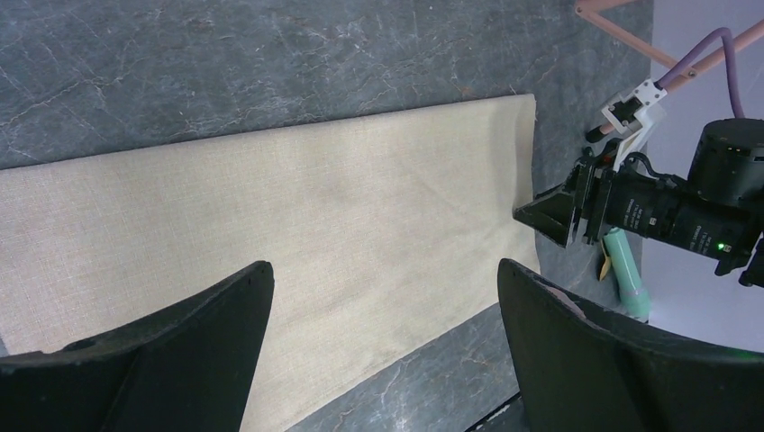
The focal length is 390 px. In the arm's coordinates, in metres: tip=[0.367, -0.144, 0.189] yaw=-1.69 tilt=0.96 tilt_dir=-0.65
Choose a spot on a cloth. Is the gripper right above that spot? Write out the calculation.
Cloth: at (369, 200)
Where the gripper would land: (248, 224)
Gap right in the image ≈ 0.109 m
Gap up in the image ≈ 0.014 m
Image right, in the arm's axes = (cos(yaw), sin(yaw)) = (cos(-1.69), sin(-1.69)) = (-0.119, -0.993)
Image up, in the arm's axes = (-sin(yaw), cos(yaw)) = (0.993, -0.119)
Move = gap right × image right + gap up × image up = 0.109 × (-0.119, -0.993) + 0.014 × (0.993, -0.119) = (0.001, -0.110) m
New position = tip + move = (0.367, -0.144) + (0.001, -0.110) = (0.368, -0.254) m
Distance to move = √(0.001² + (-0.110)²) = 0.110 m
Lined up (within 0.02 m)? 0.110 ≥ 0.02, so no
